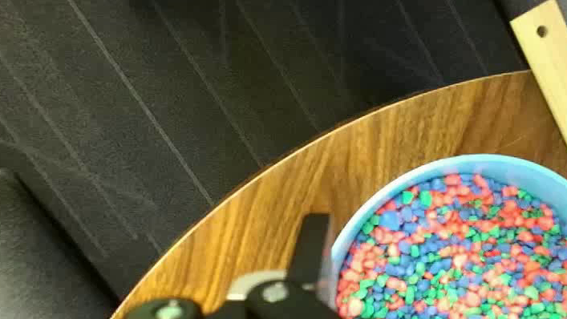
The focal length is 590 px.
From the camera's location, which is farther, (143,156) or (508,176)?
(143,156)

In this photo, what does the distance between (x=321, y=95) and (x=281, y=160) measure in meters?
1.005

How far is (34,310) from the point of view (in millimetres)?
1020

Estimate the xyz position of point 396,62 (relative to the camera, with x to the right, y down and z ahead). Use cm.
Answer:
(26.1, -22.3, 133.9)

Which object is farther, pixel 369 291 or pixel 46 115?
pixel 46 115

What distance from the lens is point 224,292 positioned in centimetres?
36.8

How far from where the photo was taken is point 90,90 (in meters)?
1.327

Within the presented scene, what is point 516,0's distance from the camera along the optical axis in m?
1.125

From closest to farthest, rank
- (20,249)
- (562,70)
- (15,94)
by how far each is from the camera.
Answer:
(562,70), (20,249), (15,94)

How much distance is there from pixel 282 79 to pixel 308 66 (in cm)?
6.4

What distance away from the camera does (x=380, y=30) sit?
1326 mm

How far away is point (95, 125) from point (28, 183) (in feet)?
0.618

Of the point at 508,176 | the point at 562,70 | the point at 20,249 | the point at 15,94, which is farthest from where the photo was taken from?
the point at 15,94

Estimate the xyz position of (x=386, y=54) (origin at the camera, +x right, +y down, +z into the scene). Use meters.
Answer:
(0.236, -0.240, 1.336)

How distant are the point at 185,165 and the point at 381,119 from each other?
1039mm

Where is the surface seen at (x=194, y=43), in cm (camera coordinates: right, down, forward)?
(-18.6, -24.9, 132.0)

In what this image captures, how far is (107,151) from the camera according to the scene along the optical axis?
134.6 centimetres

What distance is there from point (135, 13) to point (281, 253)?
105.3cm

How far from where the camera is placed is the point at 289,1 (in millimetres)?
1311

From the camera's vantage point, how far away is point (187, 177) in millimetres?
1362

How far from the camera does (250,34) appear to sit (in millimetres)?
1320

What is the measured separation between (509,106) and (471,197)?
0.069 metres

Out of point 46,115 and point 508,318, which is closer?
point 508,318
